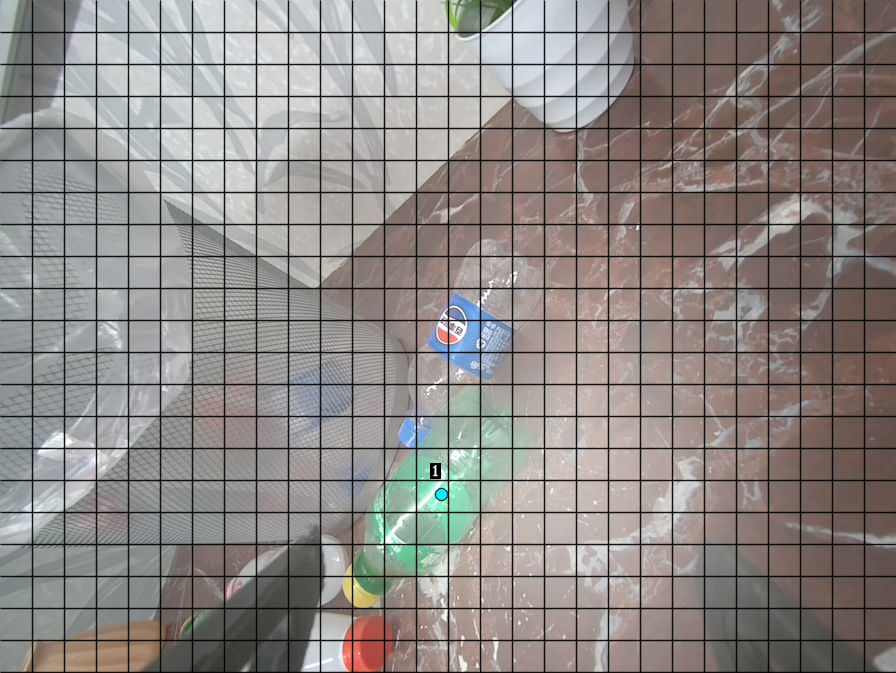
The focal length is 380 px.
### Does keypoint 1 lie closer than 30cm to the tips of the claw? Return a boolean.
true

